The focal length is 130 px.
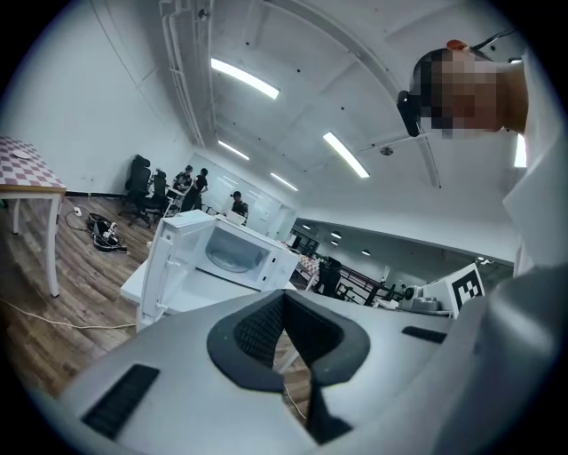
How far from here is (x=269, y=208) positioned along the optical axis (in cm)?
590.8

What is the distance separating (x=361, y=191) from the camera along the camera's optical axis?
146.51 inches

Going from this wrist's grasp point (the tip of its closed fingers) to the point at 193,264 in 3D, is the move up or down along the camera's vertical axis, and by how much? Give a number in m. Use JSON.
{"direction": "down", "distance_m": 0.101}

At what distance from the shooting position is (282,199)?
6003 mm

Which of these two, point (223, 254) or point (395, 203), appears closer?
point (223, 254)

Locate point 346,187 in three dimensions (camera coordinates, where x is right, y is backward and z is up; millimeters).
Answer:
(2199, -4275, 1298)

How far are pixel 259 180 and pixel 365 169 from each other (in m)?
4.37

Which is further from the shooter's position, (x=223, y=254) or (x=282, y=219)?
(x=282, y=219)

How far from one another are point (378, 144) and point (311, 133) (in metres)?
1.72

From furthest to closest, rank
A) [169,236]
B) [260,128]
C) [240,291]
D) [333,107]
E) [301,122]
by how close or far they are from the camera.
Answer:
[260,128] → [301,122] → [333,107] → [240,291] → [169,236]

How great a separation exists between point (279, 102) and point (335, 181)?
3.29 meters

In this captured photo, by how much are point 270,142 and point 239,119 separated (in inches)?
53.91

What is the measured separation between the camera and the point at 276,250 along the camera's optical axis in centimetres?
63.8

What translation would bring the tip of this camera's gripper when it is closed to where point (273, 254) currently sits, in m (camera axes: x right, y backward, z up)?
(-0.050, -0.527, -0.086)

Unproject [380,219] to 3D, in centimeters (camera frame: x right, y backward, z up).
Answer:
(250.6, -300.5, 14.6)

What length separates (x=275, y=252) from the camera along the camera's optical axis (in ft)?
2.09

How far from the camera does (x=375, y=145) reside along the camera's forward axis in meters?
2.39

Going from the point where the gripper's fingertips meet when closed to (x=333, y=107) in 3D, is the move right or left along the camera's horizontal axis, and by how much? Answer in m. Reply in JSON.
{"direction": "right", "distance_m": 1.021}

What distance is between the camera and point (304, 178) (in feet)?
19.49

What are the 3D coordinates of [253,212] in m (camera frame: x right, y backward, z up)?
(-1.261, -5.696, 0.554)

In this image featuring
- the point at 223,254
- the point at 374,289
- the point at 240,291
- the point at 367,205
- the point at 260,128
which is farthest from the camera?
the point at 260,128

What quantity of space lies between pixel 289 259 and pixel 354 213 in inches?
149.15

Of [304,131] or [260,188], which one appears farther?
[260,188]

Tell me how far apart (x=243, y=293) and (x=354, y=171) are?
173.10 inches

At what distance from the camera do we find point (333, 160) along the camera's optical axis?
3800 millimetres

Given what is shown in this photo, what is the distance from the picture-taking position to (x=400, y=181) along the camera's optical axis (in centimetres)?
271.9

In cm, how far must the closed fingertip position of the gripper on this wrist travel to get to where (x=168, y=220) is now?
21.9
